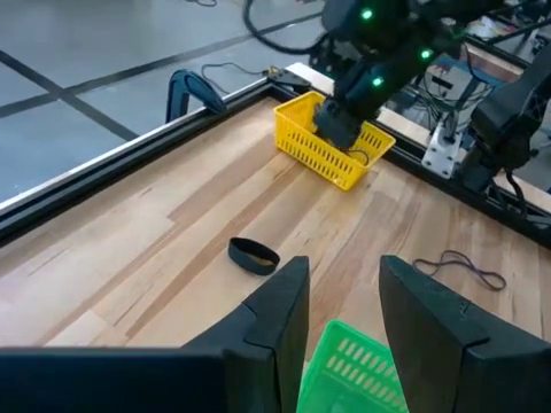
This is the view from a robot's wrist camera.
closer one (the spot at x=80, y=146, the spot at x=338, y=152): the spot at x=338, y=152
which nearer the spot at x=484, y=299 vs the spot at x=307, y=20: the spot at x=484, y=299
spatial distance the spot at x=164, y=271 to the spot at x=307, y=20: 415.2 cm
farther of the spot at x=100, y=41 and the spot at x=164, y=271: the spot at x=100, y=41
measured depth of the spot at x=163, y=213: 40.3 cm
